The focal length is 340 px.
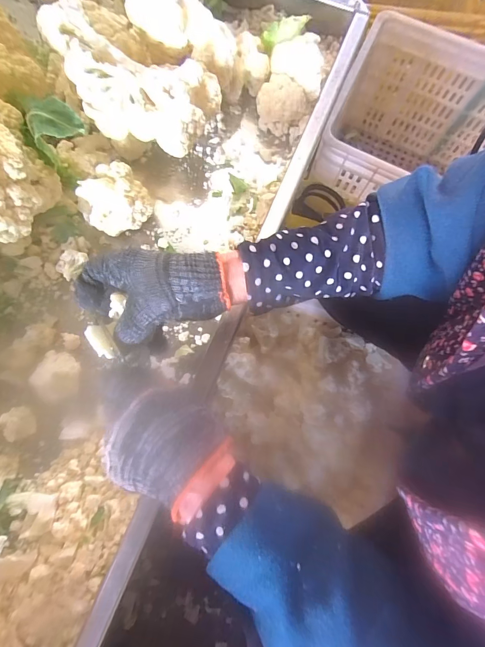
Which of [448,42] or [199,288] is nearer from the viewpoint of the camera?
[199,288]

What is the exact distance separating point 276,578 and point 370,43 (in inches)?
36.90

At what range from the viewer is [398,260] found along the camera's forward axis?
1.025ft

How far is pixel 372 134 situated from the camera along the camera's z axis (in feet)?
3.179

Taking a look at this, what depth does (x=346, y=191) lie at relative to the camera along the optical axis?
736 mm

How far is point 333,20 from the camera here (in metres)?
0.522

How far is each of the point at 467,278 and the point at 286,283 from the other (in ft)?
0.459

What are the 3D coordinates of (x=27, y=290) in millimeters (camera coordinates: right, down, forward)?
(-274, -42, 435)

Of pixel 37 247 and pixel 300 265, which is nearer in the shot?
pixel 300 265

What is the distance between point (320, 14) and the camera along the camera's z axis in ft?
1.707

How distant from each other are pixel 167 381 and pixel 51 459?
15.5 centimetres

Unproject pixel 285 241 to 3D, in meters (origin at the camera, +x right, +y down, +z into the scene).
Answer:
(0.039, -0.074, 0.307)

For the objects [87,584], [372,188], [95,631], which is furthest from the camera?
[372,188]

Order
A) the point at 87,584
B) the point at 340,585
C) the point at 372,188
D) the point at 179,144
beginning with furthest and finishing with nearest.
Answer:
1. the point at 372,188
2. the point at 179,144
3. the point at 87,584
4. the point at 340,585

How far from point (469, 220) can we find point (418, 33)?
0.746 m

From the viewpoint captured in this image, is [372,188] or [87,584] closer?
[87,584]

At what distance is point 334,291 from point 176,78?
31.7cm

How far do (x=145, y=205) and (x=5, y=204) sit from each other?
5.74 inches

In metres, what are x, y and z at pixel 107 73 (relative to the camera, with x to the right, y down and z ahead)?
(-0.150, -0.278, 0.379)

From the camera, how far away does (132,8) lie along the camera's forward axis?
403 mm

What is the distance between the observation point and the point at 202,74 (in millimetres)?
419

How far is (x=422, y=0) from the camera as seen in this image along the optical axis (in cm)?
102.3

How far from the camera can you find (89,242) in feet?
1.472
